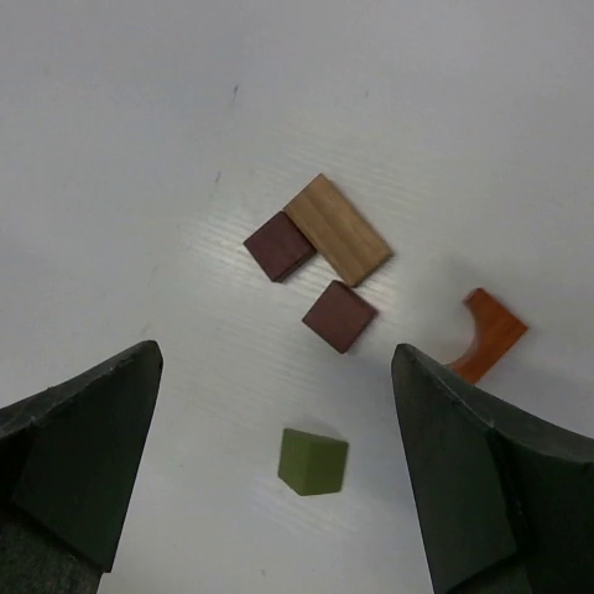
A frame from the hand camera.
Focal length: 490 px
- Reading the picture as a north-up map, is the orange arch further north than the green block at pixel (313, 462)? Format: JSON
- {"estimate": "yes"}
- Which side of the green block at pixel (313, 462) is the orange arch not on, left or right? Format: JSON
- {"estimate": "left"}
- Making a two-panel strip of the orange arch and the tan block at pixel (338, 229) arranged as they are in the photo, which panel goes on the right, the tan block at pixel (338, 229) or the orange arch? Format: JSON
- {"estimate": "the orange arch"}
